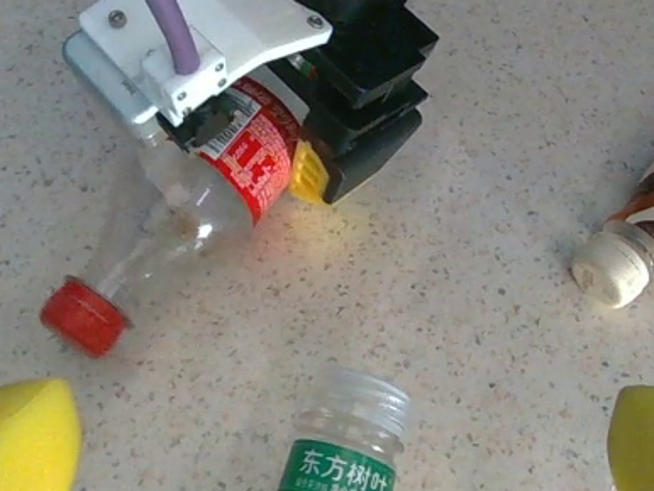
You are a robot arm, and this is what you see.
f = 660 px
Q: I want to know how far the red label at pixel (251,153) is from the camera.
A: 26.1 cm
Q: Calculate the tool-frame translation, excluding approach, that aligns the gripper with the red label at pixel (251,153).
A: left 3.6 cm, down 3.7 cm
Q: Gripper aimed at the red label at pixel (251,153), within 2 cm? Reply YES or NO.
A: NO
